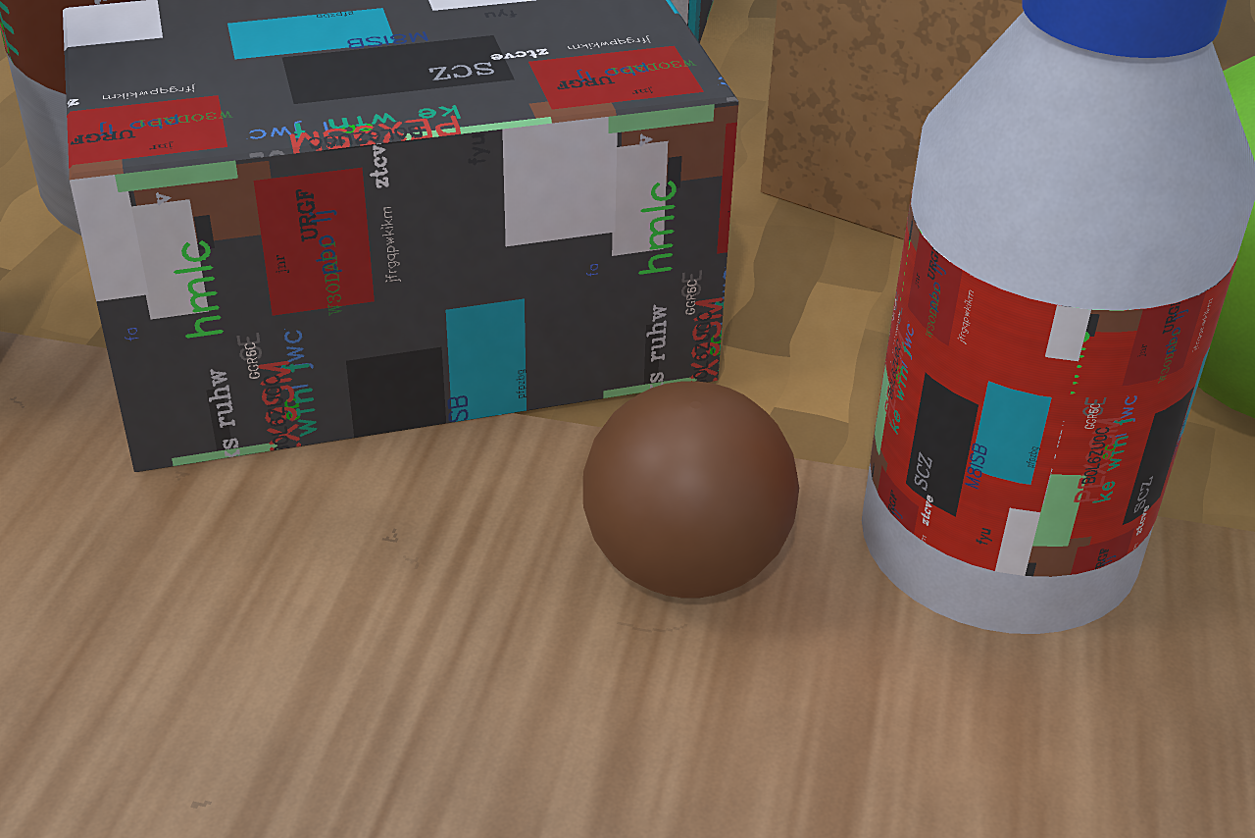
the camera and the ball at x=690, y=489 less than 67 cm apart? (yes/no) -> yes
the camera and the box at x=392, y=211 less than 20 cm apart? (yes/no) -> no
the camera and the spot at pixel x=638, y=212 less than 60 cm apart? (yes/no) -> yes
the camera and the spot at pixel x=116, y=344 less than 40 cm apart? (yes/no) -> yes
